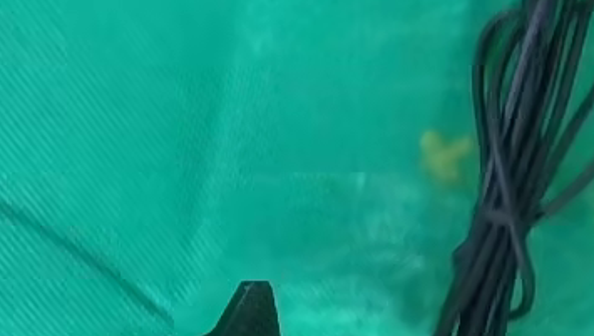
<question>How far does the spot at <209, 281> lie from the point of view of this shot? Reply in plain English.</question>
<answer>From the lens, the spot at <209, 281> is about 17.5 cm away.</answer>
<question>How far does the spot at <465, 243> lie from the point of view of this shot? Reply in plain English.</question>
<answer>From the lens, the spot at <465, 243> is about 17.1 cm away.</answer>
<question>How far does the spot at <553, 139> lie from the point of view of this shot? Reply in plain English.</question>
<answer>From the lens, the spot at <553, 139> is about 16.9 cm away.</answer>
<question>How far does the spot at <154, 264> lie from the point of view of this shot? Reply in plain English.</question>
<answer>From the lens, the spot at <154, 264> is about 17.4 cm away.</answer>
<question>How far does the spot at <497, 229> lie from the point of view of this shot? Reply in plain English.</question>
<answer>From the lens, the spot at <497, 229> is about 16.6 cm away.</answer>
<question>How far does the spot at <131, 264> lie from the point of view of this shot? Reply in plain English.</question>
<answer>From the lens, the spot at <131, 264> is about 17.3 cm away.</answer>
